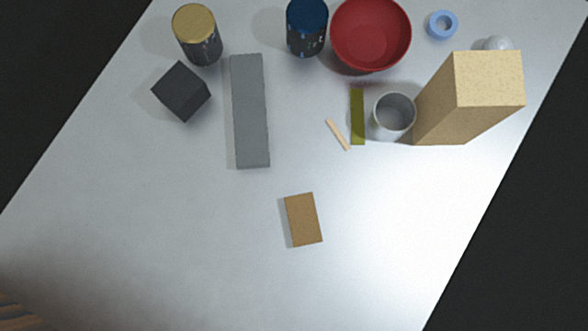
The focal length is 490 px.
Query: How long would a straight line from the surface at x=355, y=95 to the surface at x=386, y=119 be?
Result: 0.074 m
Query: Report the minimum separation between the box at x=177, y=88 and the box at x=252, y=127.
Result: 0.040 m
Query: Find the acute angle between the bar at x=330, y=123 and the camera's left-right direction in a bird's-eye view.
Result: 57°
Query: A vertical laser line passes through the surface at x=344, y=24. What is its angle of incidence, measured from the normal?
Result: 42°
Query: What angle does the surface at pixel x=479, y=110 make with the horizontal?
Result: 90°
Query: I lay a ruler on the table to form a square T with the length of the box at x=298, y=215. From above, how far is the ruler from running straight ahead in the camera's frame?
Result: 78°
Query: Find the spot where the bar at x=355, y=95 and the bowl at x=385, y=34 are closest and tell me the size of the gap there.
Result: 0.034 m
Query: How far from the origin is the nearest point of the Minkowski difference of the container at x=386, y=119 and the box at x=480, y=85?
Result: 0.010 m
